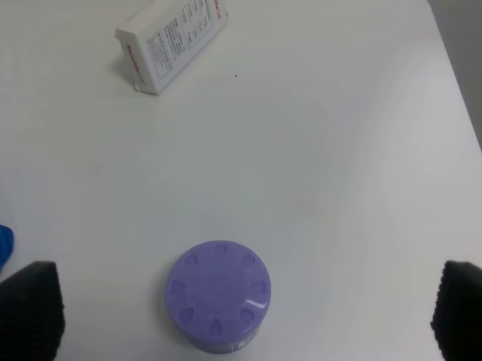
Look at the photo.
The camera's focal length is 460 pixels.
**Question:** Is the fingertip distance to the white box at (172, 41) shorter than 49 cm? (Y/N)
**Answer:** Y

